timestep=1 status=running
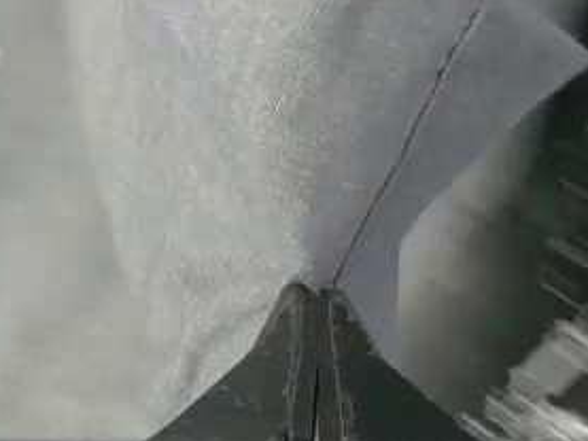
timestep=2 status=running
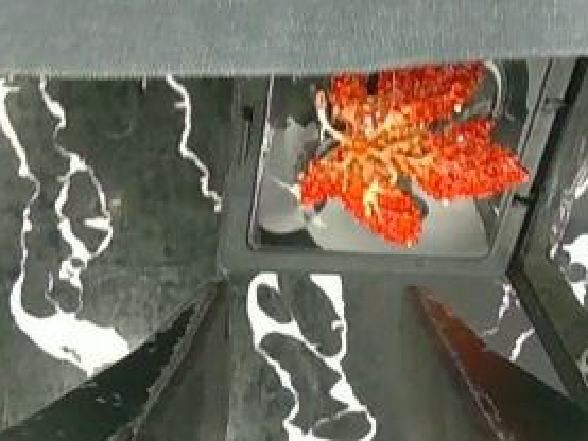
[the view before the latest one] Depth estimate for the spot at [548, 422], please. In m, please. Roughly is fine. 0.35 m.
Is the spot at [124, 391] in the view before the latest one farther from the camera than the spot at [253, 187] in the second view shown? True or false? True.
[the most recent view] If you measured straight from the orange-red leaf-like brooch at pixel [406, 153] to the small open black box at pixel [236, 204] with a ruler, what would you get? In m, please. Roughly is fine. 0.04 m.
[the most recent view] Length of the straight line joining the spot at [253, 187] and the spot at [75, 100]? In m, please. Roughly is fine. 0.04 m.
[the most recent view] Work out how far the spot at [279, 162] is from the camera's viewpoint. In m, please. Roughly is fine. 0.18 m.
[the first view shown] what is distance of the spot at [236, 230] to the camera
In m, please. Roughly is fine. 0.17 m.
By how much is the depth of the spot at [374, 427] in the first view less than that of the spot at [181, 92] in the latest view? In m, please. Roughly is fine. 0.09 m.
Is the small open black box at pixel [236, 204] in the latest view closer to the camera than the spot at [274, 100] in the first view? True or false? False.
